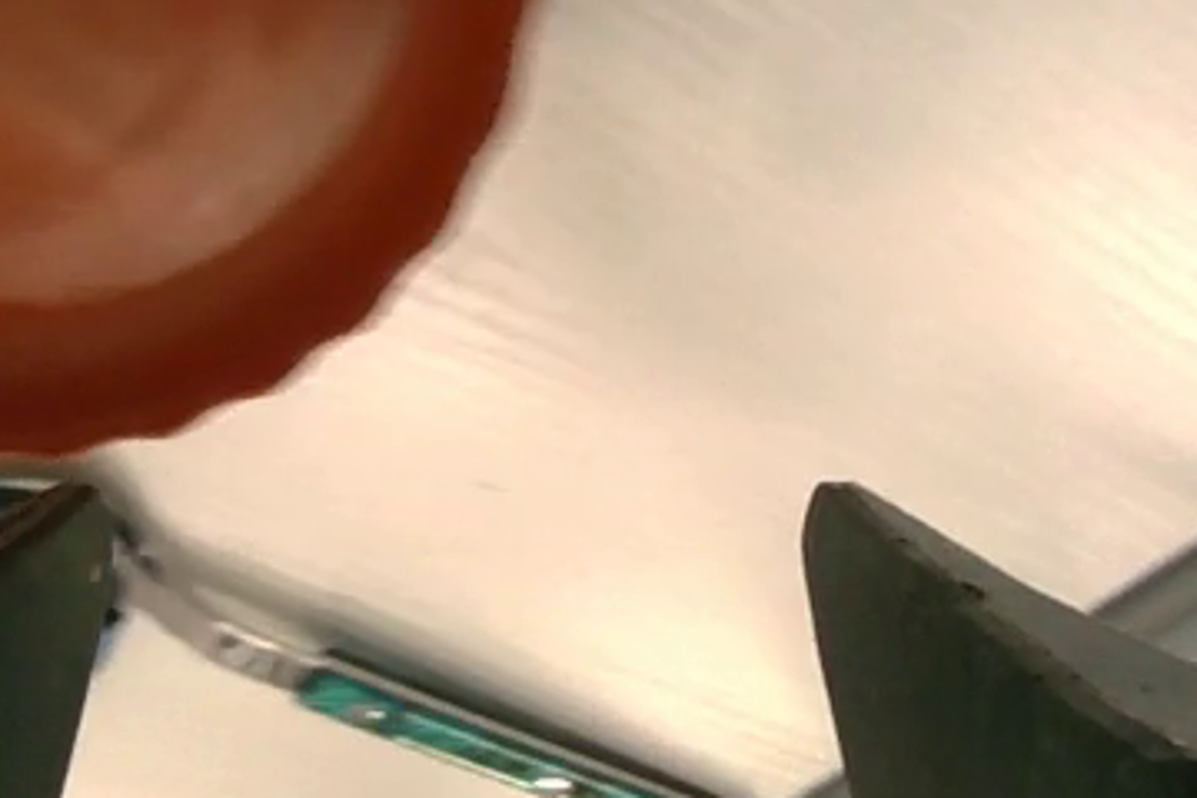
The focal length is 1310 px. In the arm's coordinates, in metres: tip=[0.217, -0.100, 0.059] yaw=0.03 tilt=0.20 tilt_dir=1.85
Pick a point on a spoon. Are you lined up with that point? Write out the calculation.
Spoon: pixel (487, 719)
Where the gripper would land: (473, 253)
Error right in the picture ≈ 0.004 m
Error up in the picture ≈ -0.111 m
Picture right, in the arm's axes = (cos(yaw), sin(yaw)) = (cos(0.03), sin(0.03)) = (1.000, 0.030)
Picture up, in the arm's axes = (-sin(yaw), cos(yaw)) = (-0.030, 1.000)
Move = error right · picture right + error up · picture up = 0.004 · (1.000, 0.030) + (-0.111) · (-0.030, 1.000) = (0.007, -0.111) m
Goal = tip + move = (0.217, -0.100) + (0.007, -0.111) = (0.224, -0.211) m
Length of the move = √(0.007² + (-0.111)²) = 0.111 m
Lined up (within 0.02 m)? 0.111 ≥ 0.02, so no
